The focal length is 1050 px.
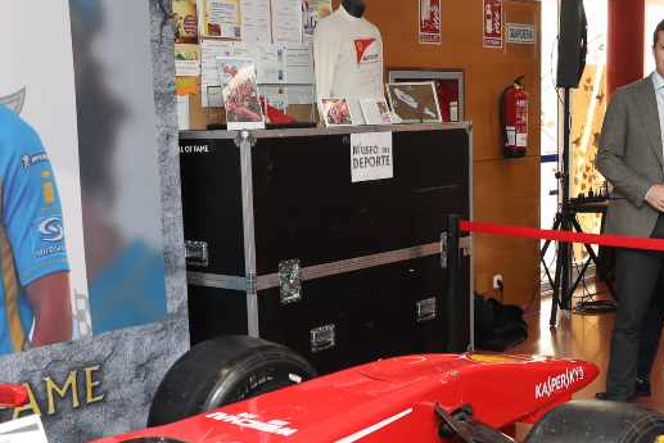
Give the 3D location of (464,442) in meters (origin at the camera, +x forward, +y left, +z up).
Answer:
(3.16, -0.40, -0.68)

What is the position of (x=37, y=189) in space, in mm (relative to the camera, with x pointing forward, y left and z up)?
(4142, 1109, 114)

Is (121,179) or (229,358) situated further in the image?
(121,179)

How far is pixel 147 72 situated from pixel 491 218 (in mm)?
3979

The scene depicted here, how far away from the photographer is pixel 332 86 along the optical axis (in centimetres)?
619

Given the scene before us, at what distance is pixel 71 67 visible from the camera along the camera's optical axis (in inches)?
167

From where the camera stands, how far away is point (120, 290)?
4.39 meters

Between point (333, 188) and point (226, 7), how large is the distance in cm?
142

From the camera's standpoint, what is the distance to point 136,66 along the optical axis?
4449 millimetres

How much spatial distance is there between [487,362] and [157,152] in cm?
181

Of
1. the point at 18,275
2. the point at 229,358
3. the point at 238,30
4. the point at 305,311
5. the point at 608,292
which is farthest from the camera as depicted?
the point at 608,292

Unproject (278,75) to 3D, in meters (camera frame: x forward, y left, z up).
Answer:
(6.08, 0.29, 0.81)

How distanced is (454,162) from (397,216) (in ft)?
1.93

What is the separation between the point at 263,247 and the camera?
4.62 m

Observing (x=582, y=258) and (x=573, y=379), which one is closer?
(x=573, y=379)

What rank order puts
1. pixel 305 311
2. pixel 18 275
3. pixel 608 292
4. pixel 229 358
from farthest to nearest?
pixel 608 292
pixel 305 311
pixel 18 275
pixel 229 358

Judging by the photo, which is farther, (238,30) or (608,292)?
(608,292)

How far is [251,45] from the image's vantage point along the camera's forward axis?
233 inches

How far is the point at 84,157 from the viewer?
14.1 feet

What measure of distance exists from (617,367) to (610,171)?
2.90ft

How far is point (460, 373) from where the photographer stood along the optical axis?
128 inches

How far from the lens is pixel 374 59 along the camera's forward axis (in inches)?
250

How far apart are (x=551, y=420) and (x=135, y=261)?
228 centimetres
